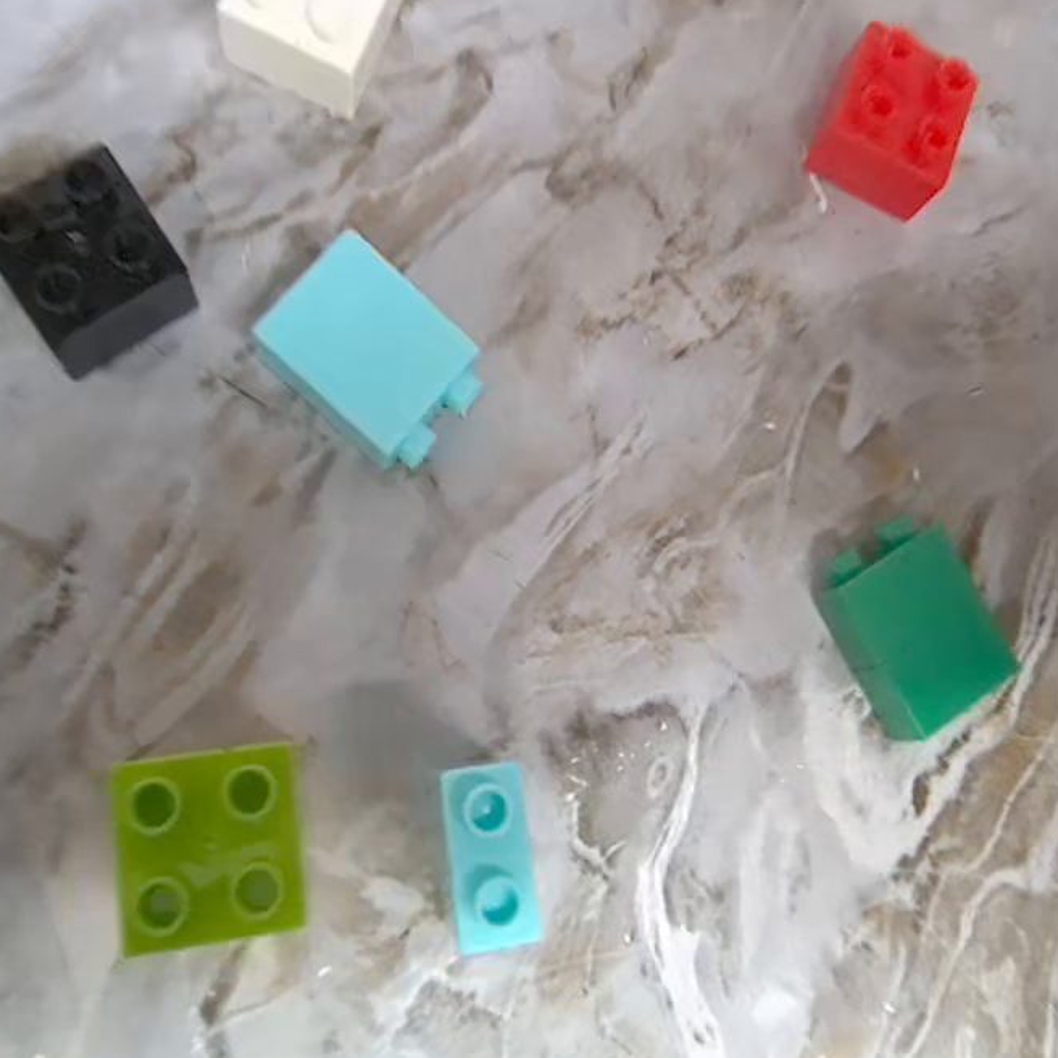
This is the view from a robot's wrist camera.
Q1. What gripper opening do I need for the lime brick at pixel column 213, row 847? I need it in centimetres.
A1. 3.2

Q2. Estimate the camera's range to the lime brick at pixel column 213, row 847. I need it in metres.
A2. 0.193

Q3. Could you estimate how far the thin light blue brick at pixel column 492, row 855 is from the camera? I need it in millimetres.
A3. 204

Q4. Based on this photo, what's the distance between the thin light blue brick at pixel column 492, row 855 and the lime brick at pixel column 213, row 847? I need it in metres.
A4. 0.050

